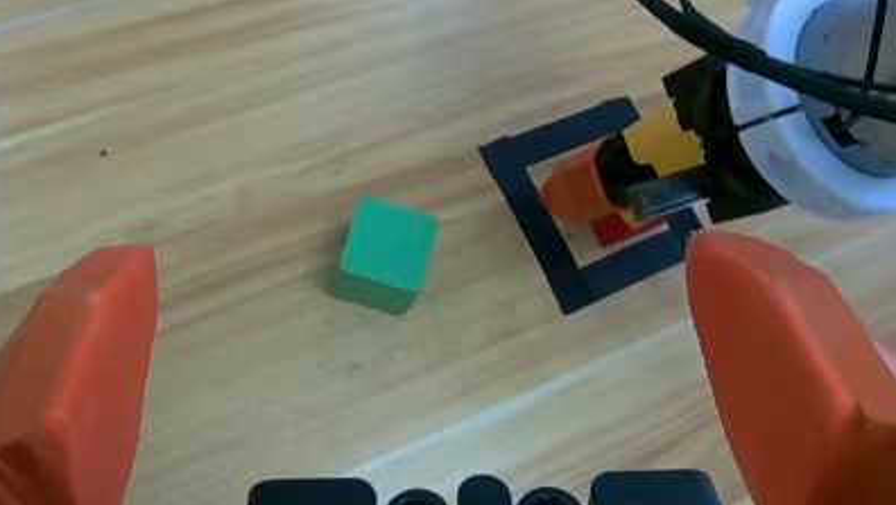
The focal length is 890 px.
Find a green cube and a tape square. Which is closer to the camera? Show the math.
Green cube: pixel (388, 252), depth ≈ 41.8 cm
Tape square: pixel (523, 186), depth ≈ 49.0 cm
Depths: 41.8 < 49.0
Closer: green cube
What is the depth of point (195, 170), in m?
0.461
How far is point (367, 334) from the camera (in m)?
0.444
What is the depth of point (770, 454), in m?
0.107
